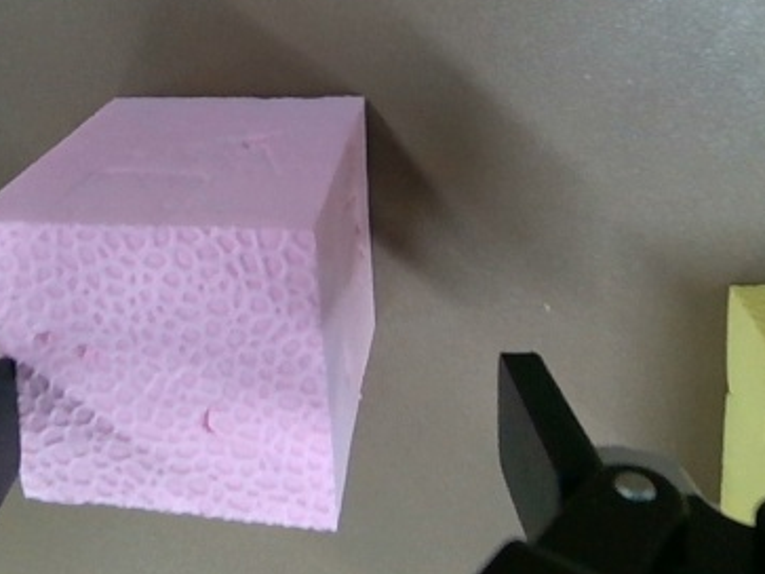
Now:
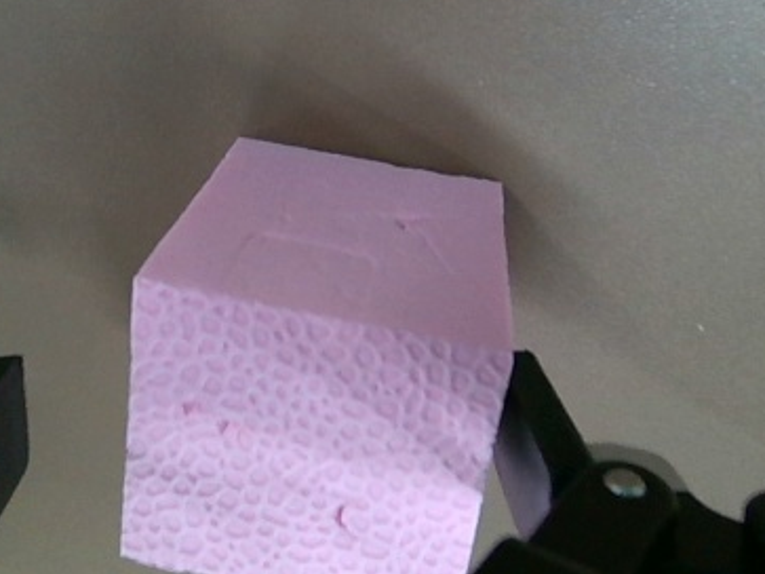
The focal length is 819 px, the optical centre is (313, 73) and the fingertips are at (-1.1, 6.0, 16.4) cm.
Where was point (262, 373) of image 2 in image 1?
[98, 291]
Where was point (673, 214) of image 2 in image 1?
[526, 198]
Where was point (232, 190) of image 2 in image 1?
[88, 141]
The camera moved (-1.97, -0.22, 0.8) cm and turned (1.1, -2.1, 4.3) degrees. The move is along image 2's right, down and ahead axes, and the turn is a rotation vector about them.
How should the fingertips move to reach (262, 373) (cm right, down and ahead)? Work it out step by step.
Match in image 1: (98, 291)
Lens distortion: small
Corrected for the turn = (98, 291) rotated by (-1.1, 2.1, -4.3) degrees = (146, 320)
Parallax in x = 146 - 262 = -116 px
Pixels from centre = 146 - 313 = -167 px
Depth = (focal length * move right - pixels from centre * move ahead) / parallax = (819 * (-1.97) - (-167) * 0.8) / (-116) = (-1613.43 - (-133.6)) / (-116) = -1479.83 / (-116) = 12.8 cm
Right of the camera = (x - centre x) * depth / focal length = (262 - 313) * 12.8 / 819 = -0.8 cm
Down from the camera = (y - centre y) * depth / focal length = (373 - 73) * 12.8 / 819 = 4.7 cm
From the fingertips = (right, down, depth) - fingertips = (-0.8, 4.7, 12.8) - (-1.1, 6.0, 16.4) = (0.3, -1.3, -3.6) cm
Would the fingertips close on that exact spot? maybe
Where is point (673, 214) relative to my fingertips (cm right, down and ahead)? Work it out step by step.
Match in image 1: (526, 198)
Lens distortion: small
Corrected for the turn = (526, 198) rotated by (-1.1, 2.1, -4.3) degrees = (569, 198)
Parallax in x = 569 - 673 = -104 px
Pixels from centre = 569 - 313 = 256 px
Depth = (focal length * move right - pixels from centre * move ahead) / parallax = (819 * (-1.97) - 256 * 0.8) / (-104) = (-1613.43 - 204.8) / (-104) = -1818.23 / (-104) = 17.5 cm
Right of the camera = (x - centre x) * depth / focal length = (673 - 313) * 17.5 / 819 = 7.7 cm
Down from the camera = (y - centre y) * depth / focal length = (214 - 73) * 17.5 / 819 = 3.0 cm
From the fingertips = (right, down, depth) - fingertips = (7.7, 3.0, 17.5) - (-1.1, 6.0, 16.4) = (8.8, -3.0, 1.1) cm
Would the fingertips close on that exact spot? no
